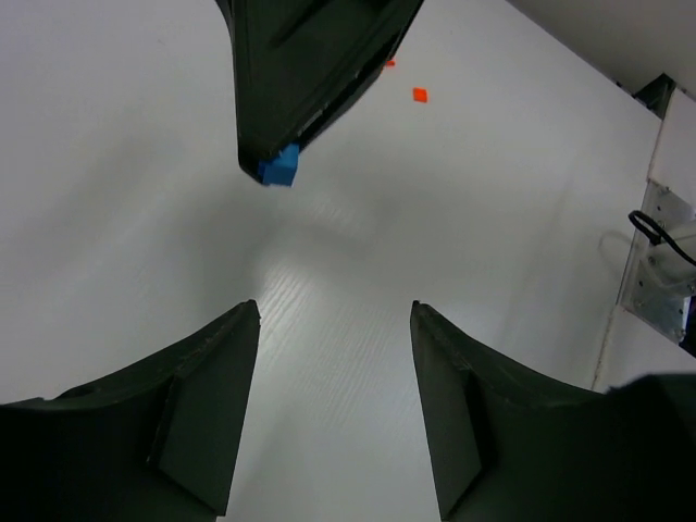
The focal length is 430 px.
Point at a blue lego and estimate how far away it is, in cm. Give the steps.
Pixel: (278, 171)
Opposite edges: (259, 162), (297, 165)
Size in the image = √((297 - 259)² + (165 - 162)²) = 38 px
Actual size ≈ 1.2 cm
Distance from the camera = focal length · actual size / size in the image = 430 · 1.2 / 38 = 13.6 cm
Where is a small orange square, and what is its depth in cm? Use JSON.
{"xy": [419, 92], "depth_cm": 48.8}
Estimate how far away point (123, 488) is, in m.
0.066
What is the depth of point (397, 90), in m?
0.478
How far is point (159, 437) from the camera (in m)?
0.075
